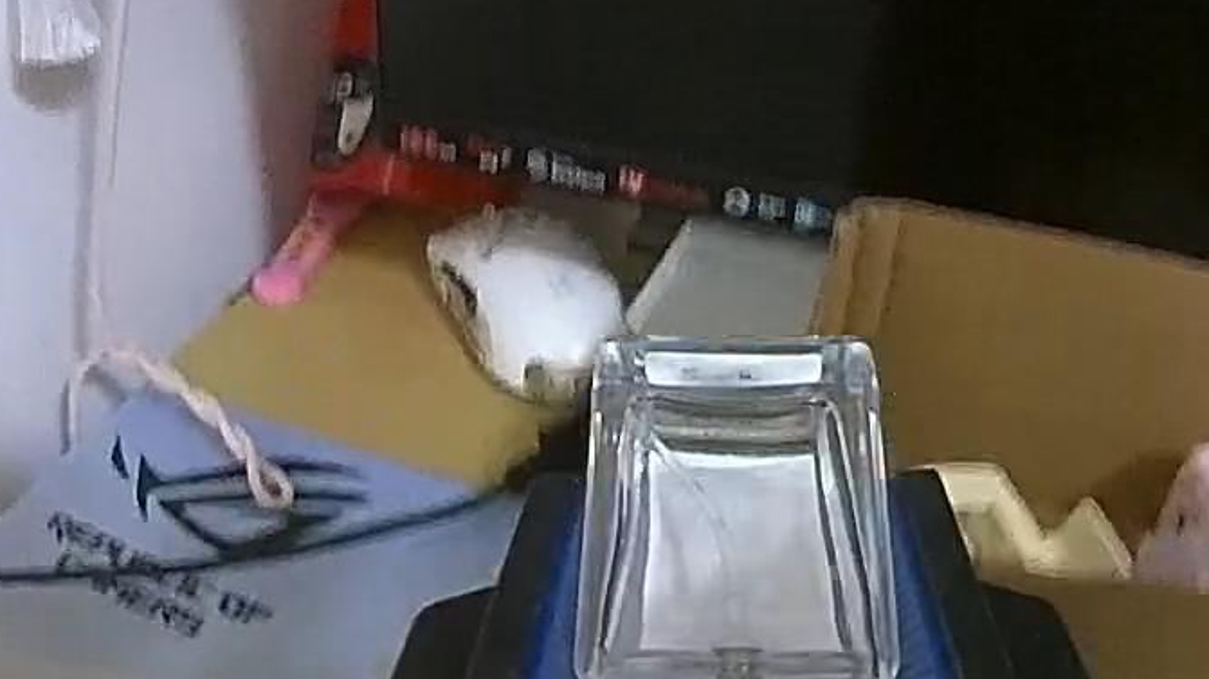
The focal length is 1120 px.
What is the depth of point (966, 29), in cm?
30.8
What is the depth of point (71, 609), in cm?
27.6
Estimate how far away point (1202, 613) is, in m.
0.190
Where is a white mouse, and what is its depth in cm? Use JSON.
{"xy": [536, 301], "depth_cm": 41.1}
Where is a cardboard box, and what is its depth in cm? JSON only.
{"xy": [1056, 359], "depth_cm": 34.4}
